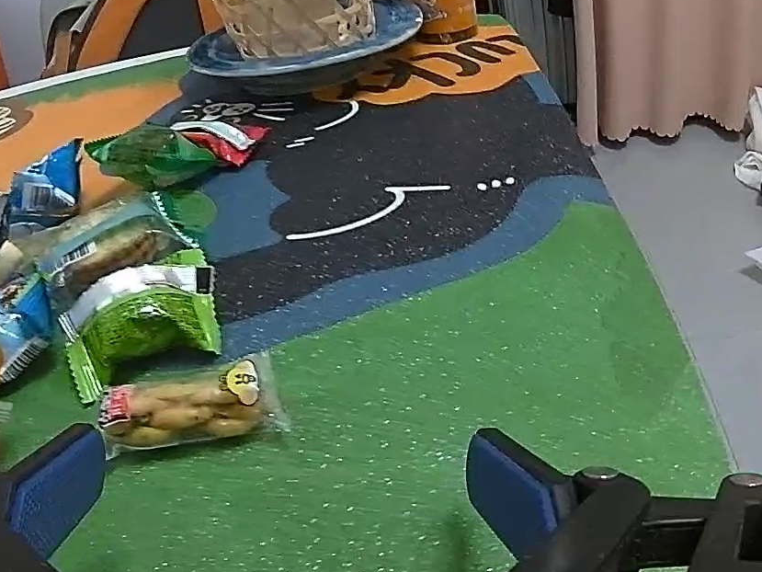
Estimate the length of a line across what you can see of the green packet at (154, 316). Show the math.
Physical size ≈ 5.9 cm
Edges: (66, 352), (211, 294)
Size in the image = √((211 - 66)² + (352 - 294)²) = 156 px
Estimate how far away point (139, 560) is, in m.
0.18
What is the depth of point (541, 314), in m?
0.23
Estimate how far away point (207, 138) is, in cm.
36.6
